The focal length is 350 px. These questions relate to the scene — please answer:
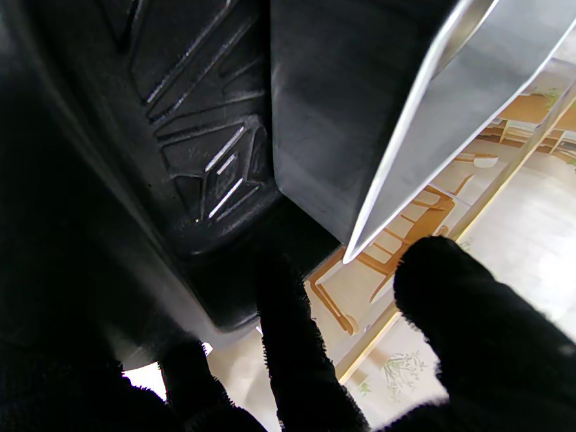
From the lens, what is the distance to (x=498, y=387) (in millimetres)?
60

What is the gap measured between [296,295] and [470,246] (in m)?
0.810

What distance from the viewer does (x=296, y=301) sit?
4.84 inches

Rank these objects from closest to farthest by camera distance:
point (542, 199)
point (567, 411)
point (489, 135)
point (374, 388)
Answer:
1. point (567, 411)
2. point (374, 388)
3. point (542, 199)
4. point (489, 135)

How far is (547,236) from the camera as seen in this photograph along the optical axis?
2.680 feet

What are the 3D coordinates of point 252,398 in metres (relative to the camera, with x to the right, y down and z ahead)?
(-0.076, 0.382, 0.727)

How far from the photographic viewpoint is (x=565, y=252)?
0.793 metres

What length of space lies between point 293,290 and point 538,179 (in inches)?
38.54

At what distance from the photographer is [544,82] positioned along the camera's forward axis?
3.686ft

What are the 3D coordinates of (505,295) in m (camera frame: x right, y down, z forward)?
(0.041, 0.015, 0.073)

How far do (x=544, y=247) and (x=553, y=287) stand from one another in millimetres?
90

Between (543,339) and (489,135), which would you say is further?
(489,135)

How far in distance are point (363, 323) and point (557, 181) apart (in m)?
0.559

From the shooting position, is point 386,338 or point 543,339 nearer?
point 543,339

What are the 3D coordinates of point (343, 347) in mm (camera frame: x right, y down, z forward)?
(117, 287, 786)

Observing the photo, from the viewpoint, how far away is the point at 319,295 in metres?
0.867

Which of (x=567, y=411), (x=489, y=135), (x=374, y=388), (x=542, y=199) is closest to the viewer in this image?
(x=567, y=411)

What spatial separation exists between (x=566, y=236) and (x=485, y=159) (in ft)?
0.880

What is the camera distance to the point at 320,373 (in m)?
0.105

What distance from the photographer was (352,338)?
0.795 meters

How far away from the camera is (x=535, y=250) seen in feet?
2.625

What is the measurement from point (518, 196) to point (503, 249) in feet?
0.516

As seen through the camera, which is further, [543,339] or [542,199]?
[542,199]
